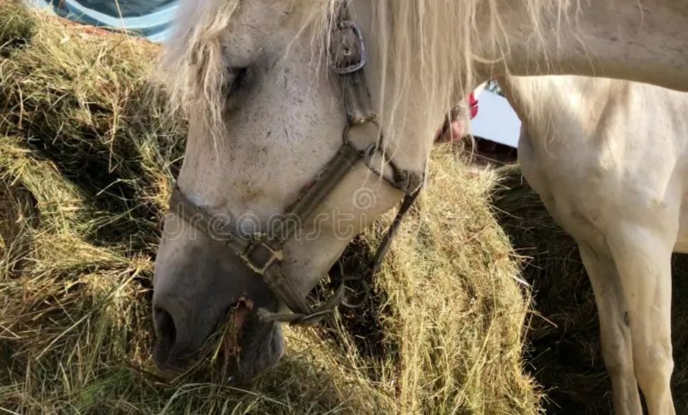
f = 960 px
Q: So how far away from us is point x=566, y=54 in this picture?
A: It's 123.2 cm away.
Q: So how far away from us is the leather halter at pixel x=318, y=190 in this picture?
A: It's 119.4 cm away.
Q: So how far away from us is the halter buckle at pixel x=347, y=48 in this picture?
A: It's 116.3 cm away.
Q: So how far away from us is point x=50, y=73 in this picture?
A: It's 155.1 cm away.
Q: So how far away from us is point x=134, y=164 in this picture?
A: It's 158.8 cm away.
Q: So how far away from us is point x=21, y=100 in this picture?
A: It's 150.3 cm away.
